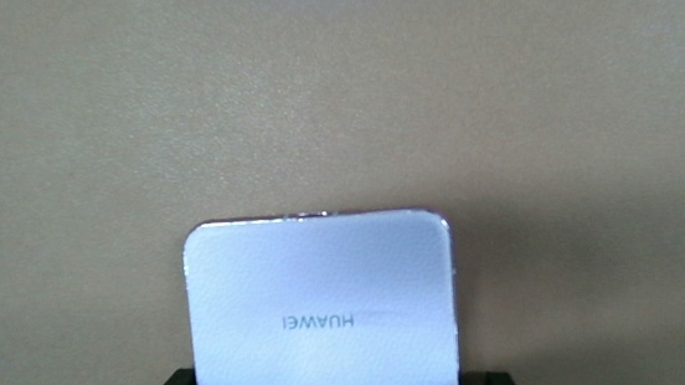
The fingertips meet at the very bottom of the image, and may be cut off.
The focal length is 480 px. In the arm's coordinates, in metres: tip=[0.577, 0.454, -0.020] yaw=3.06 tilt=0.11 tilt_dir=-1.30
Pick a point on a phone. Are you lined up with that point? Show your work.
Phone: pixel (325, 358)
Where the gripper would land: (348, 384)
Error right in the image ≈ -0.004 m
Error up in the image ≈ 0.019 m
Image right, in the arm's axes = (cos(yaw), sin(yaw)) = (cos(3.06), sin(3.06)) = (-0.997, 0.082)
Image up, in the arm's axes = (-sin(yaw), cos(yaw)) = (-0.082, -0.997)
Move = error right × image right + error up × image up = -0.004 × (-0.997, 0.082) + 0.019 × (-0.082, -0.997) = (0.002, -0.019) m
Target = tip + move = (0.577, 0.454) + (0.002, -0.019) = (0.579, 0.435) m
Distance to move = √(0.002² + (-0.019)²) = 0.019 m
Lined up (within 0.02 m)? 0.019 < 0.02, so yes
